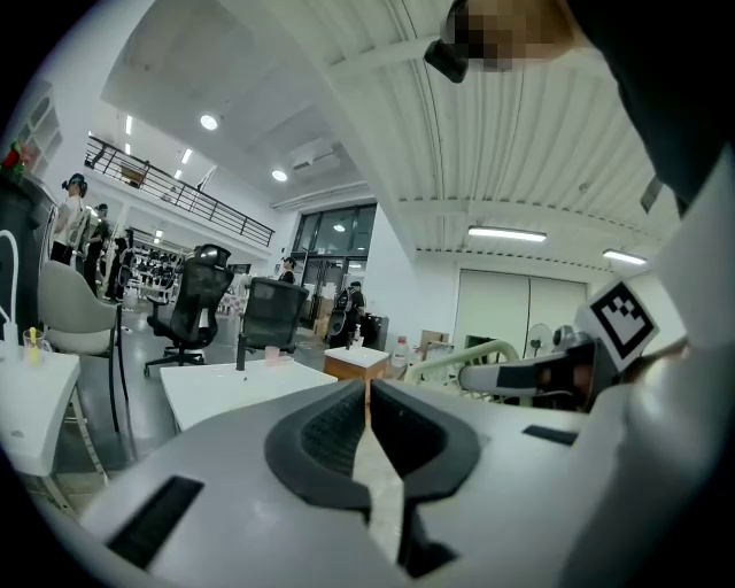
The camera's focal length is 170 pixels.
How far into the scene is the white sink at pixel column 229, row 386, counting from the camera?

0.54 metres.

Compute the depth of pixel column 269, row 224 in camera coordinates.

6.13 metres.

Please tell me the depth of pixel column 407, row 192 as seen from the camera.

2.22 metres.

